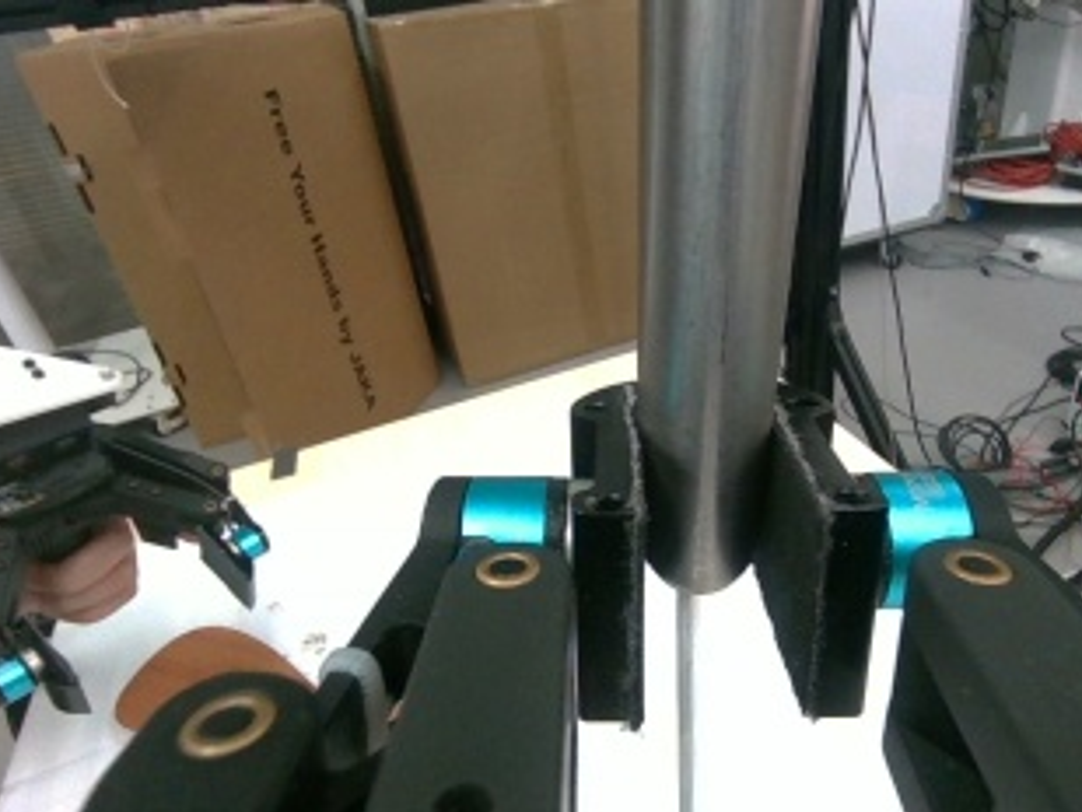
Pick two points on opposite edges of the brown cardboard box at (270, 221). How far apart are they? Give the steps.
True size ≈ 59.5 cm
Edge pixels: (114, 262), (386, 192)
Size in pixels = √((386 - 114)² + (262 - 192)²) = 281 px
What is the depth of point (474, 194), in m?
1.799
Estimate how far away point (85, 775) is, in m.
0.411
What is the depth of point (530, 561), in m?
0.071
